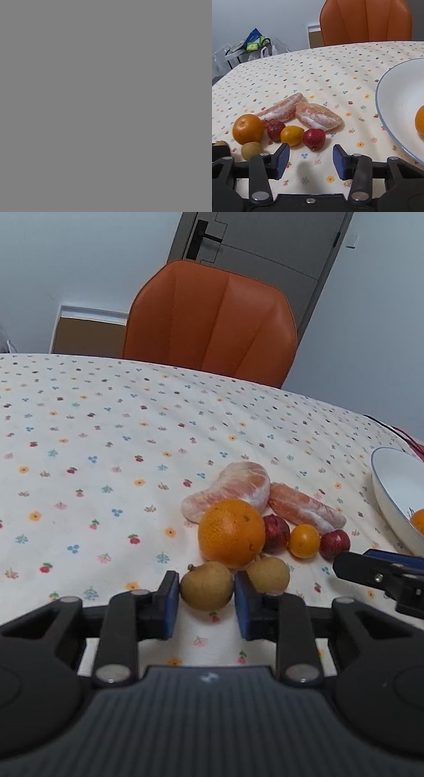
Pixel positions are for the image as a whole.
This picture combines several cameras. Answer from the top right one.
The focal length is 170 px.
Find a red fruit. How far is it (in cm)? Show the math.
Location: (314, 138)
Endpoints: (302, 139), (325, 139)
Size in pixels = 325 − 302 = 23 px
True size ≈ 2.5 cm
Distance = focal length × true size ÷ size in pixels = 170 × 2.5 ÷ 23 = 18.5 cm
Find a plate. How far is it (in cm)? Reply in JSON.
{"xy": [419, 75], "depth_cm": 20.7}
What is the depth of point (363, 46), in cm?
39.6
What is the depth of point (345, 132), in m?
0.194
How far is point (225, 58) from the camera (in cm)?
192.7
